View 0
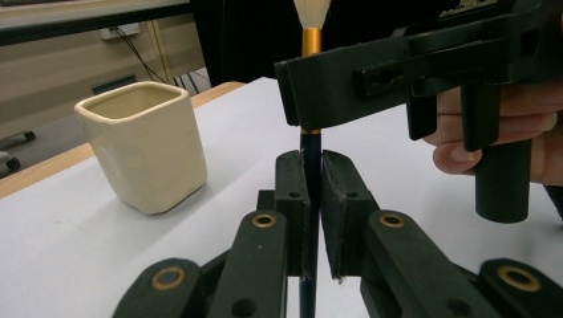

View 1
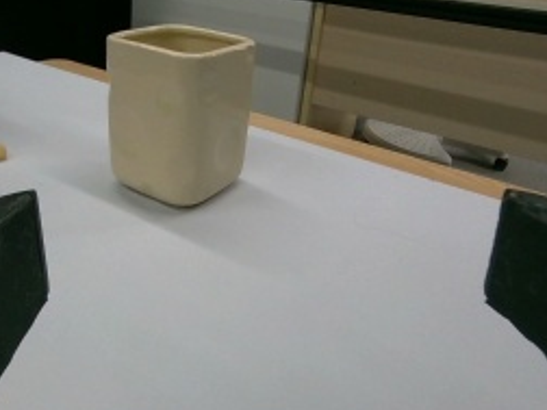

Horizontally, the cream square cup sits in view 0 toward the left.
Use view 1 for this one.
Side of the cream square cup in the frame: left.
